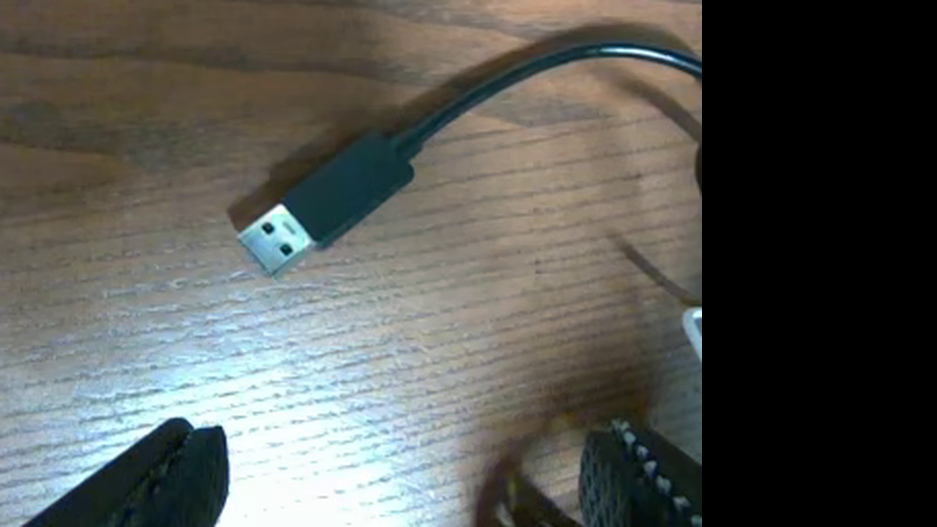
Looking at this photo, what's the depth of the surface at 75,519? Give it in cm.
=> 7.0 centimeters.
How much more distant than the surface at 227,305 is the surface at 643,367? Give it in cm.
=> 3.4 centimeters.
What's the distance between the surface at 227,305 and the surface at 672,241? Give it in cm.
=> 12.2 centimeters.
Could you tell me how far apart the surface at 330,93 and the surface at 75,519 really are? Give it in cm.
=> 10.4 centimeters.
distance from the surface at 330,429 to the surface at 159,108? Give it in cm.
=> 8.2 centimeters.
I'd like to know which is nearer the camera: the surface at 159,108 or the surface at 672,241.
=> The surface at 159,108.
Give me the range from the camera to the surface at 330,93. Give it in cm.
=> 15.0 centimeters.
